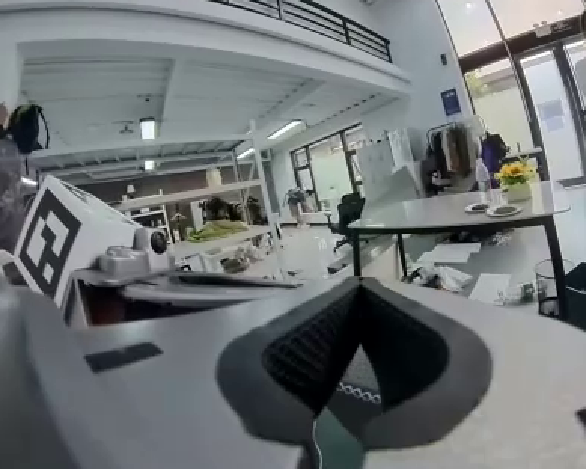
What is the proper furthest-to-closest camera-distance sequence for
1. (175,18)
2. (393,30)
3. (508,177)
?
(393,30) → (175,18) → (508,177)

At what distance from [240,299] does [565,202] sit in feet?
3.608

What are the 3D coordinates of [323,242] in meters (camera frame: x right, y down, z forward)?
(0.653, 0.178, 5.136)

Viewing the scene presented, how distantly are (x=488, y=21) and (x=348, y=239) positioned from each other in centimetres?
500.9

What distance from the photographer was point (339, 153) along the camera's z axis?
5.699 metres

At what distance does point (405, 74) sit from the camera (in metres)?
3.230

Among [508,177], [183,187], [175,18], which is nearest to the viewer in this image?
[508,177]

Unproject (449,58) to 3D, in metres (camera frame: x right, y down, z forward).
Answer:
(2.698, -3.073, 2.561)

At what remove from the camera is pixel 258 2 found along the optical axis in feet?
6.509

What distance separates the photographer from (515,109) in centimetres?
218.4

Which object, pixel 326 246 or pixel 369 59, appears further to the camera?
pixel 326 246

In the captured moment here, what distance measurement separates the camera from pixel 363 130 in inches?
187.03

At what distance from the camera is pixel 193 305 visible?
127 mm

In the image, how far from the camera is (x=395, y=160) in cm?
389.0

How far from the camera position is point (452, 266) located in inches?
71.25

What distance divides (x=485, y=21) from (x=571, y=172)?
10.378ft

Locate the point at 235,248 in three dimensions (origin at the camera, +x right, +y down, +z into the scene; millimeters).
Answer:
(-599, 150, 2516)

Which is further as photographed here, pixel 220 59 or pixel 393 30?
pixel 393 30

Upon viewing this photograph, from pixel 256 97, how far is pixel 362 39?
2.294m

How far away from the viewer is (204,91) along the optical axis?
9.596ft

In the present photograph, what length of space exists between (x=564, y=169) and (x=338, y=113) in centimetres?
508.8

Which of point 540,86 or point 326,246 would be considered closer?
point 540,86

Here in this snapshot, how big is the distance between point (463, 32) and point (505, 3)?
0.998 meters
